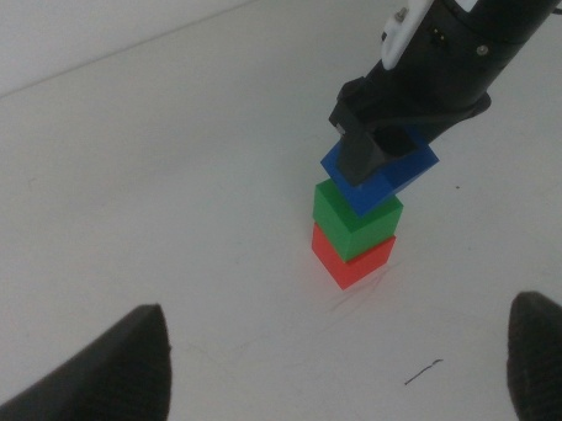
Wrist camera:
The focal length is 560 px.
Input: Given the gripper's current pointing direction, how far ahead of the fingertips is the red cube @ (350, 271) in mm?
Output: 311 millimeters
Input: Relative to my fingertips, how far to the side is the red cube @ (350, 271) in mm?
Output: right by 17 millimeters
